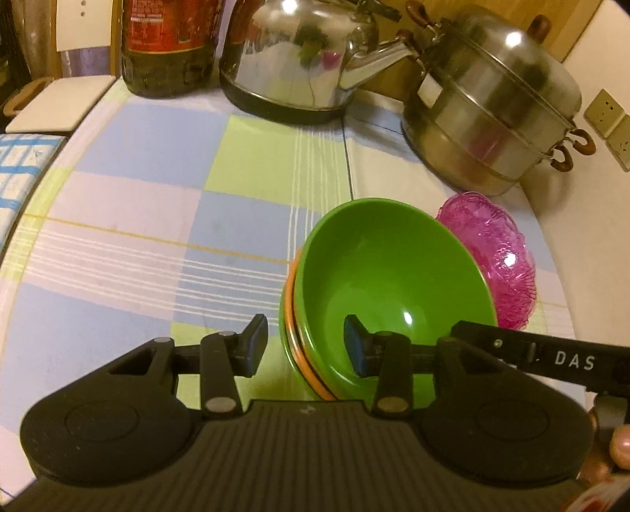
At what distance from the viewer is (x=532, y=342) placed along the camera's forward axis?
0.120m

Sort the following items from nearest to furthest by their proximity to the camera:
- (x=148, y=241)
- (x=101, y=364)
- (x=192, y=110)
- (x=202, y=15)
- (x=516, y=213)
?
(x=101, y=364), (x=148, y=241), (x=202, y=15), (x=192, y=110), (x=516, y=213)

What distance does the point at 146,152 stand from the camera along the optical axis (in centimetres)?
30.9

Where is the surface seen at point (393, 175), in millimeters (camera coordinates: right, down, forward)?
(127, -109, 411)

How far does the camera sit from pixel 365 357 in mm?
98

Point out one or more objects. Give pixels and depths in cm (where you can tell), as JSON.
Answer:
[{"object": "tiered steamer pot", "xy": [496, 106], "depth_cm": 30.3}, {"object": "steel kettle", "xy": [299, 59], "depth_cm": 32.5}, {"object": "big oil bottle", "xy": [169, 43], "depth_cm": 28.9}, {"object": "white seat", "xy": [59, 106]}, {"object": "checked tablecloth", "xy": [157, 196], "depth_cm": 28.5}]

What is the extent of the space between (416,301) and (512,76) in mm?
326

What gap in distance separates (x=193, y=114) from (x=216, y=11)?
0.530 ft

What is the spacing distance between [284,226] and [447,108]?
294mm

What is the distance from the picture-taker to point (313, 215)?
333mm

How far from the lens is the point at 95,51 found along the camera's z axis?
962mm

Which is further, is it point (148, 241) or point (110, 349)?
point (148, 241)

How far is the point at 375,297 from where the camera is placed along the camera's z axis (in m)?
0.214

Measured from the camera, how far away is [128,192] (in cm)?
27.5

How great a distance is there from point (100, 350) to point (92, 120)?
32.3 centimetres

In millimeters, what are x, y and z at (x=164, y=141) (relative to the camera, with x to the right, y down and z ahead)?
(-183, -139, 326)

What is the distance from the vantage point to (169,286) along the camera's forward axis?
243mm

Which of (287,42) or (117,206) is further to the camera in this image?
(287,42)
